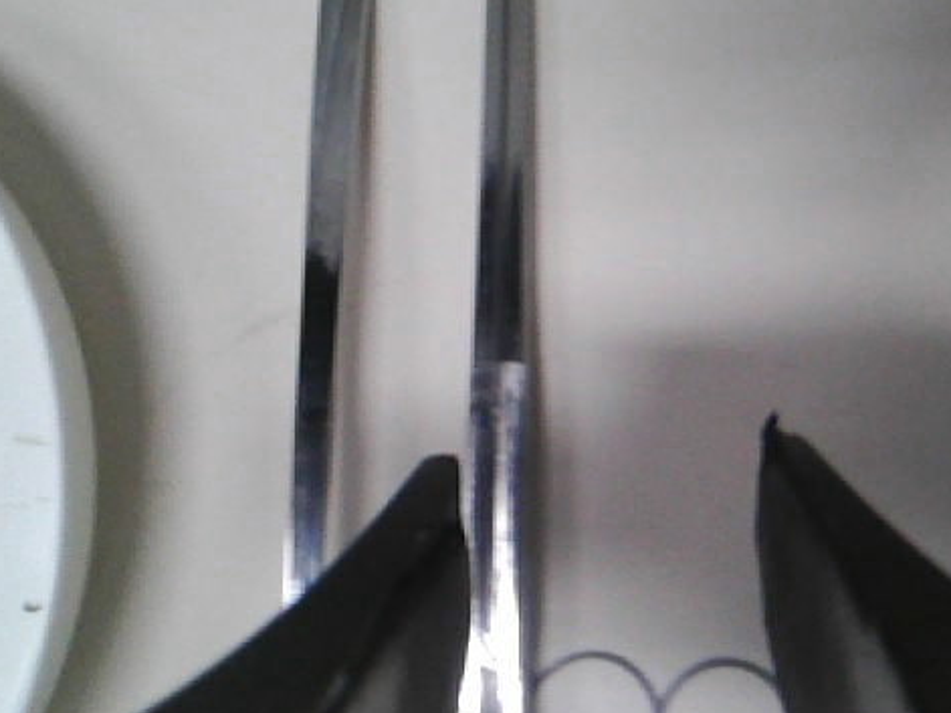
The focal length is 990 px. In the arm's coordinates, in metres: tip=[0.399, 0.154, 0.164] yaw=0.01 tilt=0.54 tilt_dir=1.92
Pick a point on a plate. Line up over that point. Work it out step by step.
Plate: pixel (21, 386)
Going straight down, the gripper lands at: (678, 483)
Offset right in the image ≈ -0.120 m
Offset up in the image ≈ 0.019 m
Image right, in the arm's axes = (cos(yaw), sin(yaw)) = (cos(0.01), sin(0.01)) = (1.000, 0.010)
Image up, in the arm's axes = (-sin(yaw), cos(yaw)) = (-0.010, 1.000)
Move = offset right · image right + offset up · image up = -0.120 · (1.000, 0.010) + 0.019 · (-0.010, 1.000) = (-0.120, 0.018) m
Goal = tip + move = (0.399, 0.154) + (-0.120, 0.018) = (0.279, 0.172) m
Distance to move = √((-0.120)² + 0.018²) = 0.121 m
Lined up before the move (within 0.02 m)? 0.121 ≥ 0.02, so no
